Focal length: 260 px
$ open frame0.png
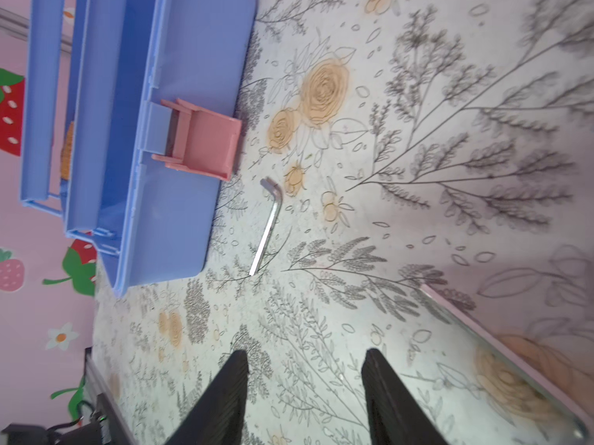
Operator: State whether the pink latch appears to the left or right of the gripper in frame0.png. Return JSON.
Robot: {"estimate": "left"}
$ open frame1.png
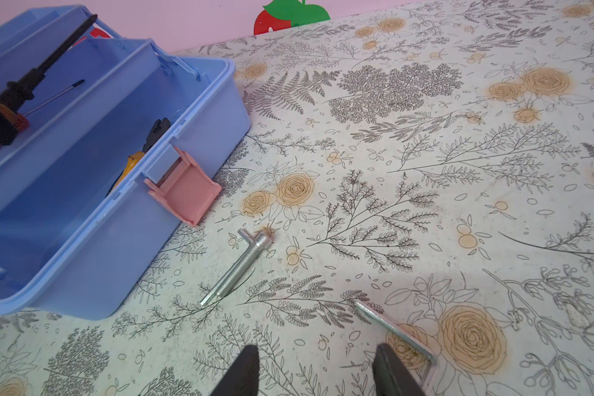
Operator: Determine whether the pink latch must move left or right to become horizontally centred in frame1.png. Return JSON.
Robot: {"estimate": "right"}
